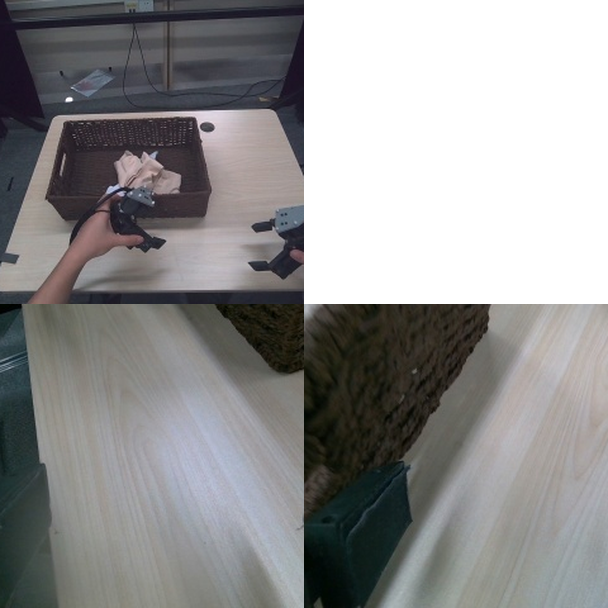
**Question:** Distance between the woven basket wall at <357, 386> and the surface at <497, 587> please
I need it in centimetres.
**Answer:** 12.7

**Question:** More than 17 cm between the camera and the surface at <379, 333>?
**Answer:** No.

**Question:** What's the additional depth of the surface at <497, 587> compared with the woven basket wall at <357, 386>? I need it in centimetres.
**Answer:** 6.1

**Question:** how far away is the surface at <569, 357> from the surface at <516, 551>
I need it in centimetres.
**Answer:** 15.4

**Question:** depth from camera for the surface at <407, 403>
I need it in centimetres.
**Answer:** 14.1

